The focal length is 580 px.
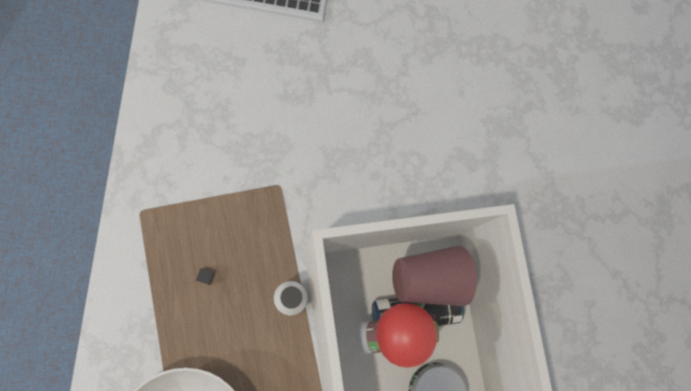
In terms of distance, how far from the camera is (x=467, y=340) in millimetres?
923

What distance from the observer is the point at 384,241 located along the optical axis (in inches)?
34.55

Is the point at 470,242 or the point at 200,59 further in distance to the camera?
the point at 200,59

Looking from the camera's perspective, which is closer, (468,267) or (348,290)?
(468,267)

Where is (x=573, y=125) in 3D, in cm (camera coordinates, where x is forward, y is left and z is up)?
(102.0, -39.7, 12.1)

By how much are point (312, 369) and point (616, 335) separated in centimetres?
49.5

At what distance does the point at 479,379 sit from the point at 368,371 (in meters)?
0.176

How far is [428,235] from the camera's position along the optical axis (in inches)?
34.67

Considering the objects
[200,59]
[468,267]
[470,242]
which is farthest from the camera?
[200,59]

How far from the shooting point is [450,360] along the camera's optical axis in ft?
3.000

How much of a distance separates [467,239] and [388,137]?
215mm

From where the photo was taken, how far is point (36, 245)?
1601mm

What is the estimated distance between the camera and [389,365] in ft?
2.959

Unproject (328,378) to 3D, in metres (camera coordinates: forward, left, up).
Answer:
(0.752, 0.023, -0.237)

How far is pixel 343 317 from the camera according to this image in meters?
0.908

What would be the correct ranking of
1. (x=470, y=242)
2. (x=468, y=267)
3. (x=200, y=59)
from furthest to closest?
(x=200, y=59), (x=470, y=242), (x=468, y=267)

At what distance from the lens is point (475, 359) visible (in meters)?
0.919

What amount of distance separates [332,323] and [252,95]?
442 mm

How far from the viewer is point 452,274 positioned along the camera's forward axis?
2.488 feet

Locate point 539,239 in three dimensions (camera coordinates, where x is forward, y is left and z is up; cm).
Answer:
(97.3, -32.2, -7.4)

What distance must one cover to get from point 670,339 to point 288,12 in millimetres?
834

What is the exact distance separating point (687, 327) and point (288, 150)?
72.0 centimetres
